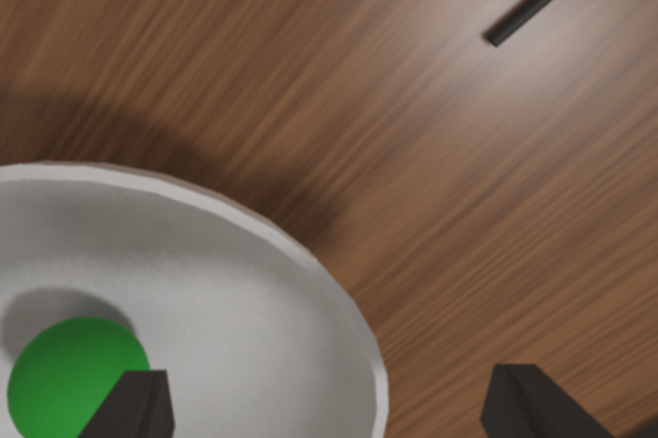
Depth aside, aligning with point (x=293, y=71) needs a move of 0.006 m to the left and 0.054 m up.
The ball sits 0.074 m from the gripper's fingertips.
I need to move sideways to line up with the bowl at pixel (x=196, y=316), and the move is 0.039 m to the left.
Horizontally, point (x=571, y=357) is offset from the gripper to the right.
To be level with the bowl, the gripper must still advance 0.057 m.
